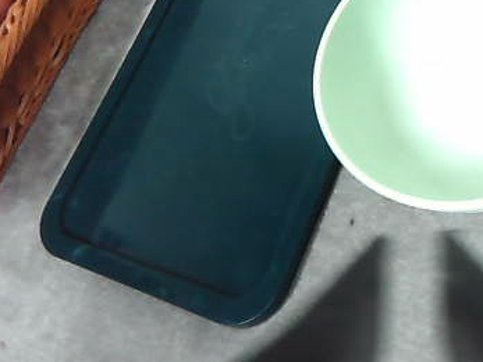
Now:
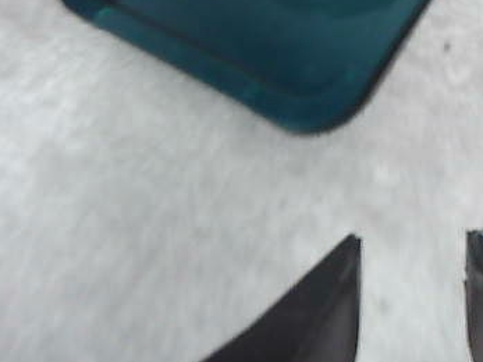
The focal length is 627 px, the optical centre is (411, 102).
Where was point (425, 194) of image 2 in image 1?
hidden
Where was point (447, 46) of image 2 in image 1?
[352, 221]
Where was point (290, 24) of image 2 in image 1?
[224, 229]
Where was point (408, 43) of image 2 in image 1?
[321, 225]
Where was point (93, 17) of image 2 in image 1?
[72, 256]
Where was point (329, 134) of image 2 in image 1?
[266, 321]
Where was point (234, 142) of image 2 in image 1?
[193, 344]
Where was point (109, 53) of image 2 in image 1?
[88, 283]
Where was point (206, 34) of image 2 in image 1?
[160, 252]
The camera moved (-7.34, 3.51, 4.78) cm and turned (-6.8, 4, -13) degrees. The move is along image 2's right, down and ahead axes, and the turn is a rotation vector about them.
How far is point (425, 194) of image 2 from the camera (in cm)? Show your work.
Same point in image 1: hidden, so can't triangulate
Depth by eye ≈ 24.0 cm
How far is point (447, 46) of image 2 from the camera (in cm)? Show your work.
Same point in image 1: (352, 221)
Lens distortion: small
Corrected for the turn = (352, 221) rotated by (6.8, -4, 13) degrees = (292, 126)
Parallax in x = 292 - 447 = -155 px
Pixels from centre = 292 - 411 = -119 px
Depth = (focal length · move right - pixels from centre · move ahead) / parallax = (627 · (-7.34) - (-119) · 4.78) / (-155) = (-4602.18 - (-568.82)) / (-155) = -4033.36 / (-155) = 26.0 cm
